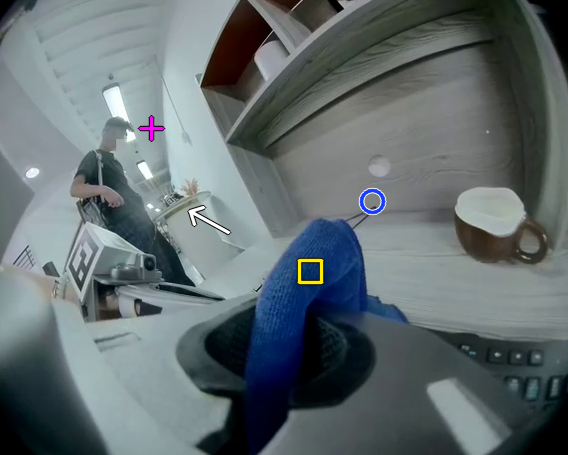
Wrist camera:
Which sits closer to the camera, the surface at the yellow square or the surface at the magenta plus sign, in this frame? the surface at the yellow square
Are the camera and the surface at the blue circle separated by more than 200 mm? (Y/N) Y
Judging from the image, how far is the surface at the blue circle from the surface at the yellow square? 334 mm
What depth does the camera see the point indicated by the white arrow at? 926 mm
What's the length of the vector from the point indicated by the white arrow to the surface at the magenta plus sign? 2467 mm
